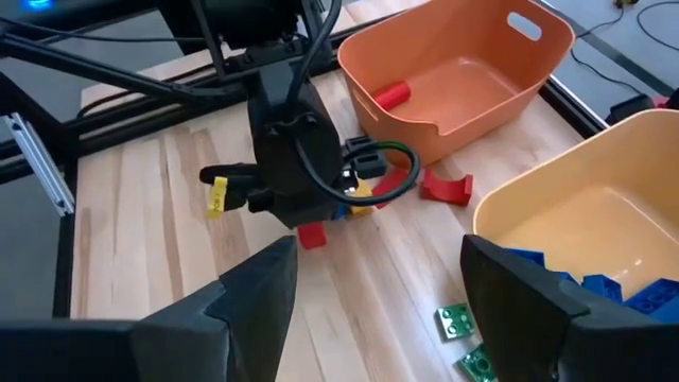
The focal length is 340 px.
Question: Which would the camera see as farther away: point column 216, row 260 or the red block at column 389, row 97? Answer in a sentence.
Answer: Of point column 216, row 260 and the red block at column 389, row 97, the one with the larger depth is the red block at column 389, row 97.

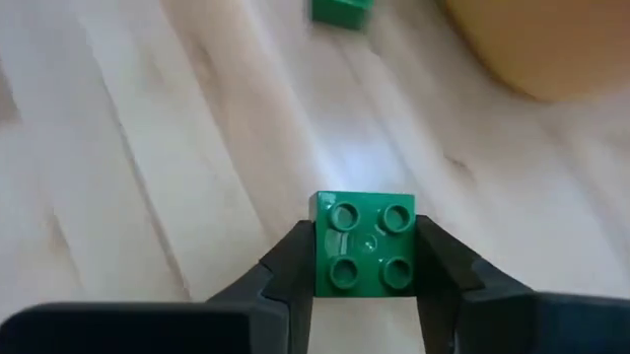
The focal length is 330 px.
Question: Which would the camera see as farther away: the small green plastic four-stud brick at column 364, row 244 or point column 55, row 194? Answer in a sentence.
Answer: Of the small green plastic four-stud brick at column 364, row 244 and point column 55, row 194, the one with the larger depth is point column 55, row 194.

